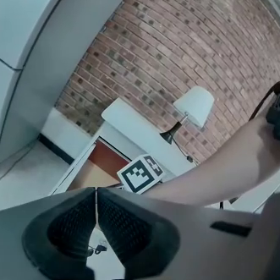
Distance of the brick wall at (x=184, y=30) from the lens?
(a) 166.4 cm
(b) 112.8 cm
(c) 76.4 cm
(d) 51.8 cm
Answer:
c
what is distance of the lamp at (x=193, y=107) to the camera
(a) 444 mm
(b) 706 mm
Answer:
b
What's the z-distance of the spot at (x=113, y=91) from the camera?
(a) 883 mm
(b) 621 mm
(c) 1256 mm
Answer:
a
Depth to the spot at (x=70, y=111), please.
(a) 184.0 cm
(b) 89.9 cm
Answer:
b
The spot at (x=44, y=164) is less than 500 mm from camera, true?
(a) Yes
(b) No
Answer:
b
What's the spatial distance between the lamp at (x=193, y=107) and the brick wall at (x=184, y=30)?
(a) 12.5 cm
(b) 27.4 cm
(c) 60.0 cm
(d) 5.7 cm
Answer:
c
